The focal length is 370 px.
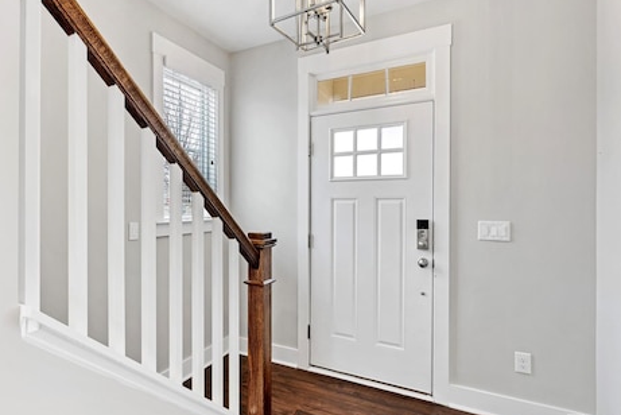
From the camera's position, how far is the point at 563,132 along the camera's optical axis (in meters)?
2.17

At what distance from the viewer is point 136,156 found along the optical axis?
7.29ft

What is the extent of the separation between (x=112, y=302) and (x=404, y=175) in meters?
2.03

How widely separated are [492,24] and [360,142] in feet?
3.38

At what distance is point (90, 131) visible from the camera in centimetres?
191

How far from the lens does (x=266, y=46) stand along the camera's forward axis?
297cm

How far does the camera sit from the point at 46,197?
1.67 meters

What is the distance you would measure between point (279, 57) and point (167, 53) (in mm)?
888

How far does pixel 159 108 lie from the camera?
236cm

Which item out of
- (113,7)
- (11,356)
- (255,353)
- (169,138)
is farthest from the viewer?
(113,7)

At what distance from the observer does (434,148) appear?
8.00 ft

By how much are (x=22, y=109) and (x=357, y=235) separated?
2224mm

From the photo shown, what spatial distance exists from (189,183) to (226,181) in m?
1.92

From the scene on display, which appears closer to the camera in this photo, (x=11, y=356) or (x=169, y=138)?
(x=11, y=356)

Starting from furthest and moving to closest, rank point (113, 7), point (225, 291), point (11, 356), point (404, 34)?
point (225, 291)
point (404, 34)
point (113, 7)
point (11, 356)

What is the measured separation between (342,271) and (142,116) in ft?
6.56

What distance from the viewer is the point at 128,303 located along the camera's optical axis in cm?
211

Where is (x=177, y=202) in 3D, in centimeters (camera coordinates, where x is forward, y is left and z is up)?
(114, 43, 2)

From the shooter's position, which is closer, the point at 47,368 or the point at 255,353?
the point at 47,368

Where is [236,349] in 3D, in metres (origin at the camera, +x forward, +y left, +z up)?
(1.52, 0.32, -0.60)

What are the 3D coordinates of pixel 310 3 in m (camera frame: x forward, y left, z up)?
(1.50, 0.01, 0.83)

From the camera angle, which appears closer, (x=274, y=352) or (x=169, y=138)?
(x=169, y=138)

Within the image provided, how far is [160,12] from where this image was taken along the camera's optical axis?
2396 millimetres
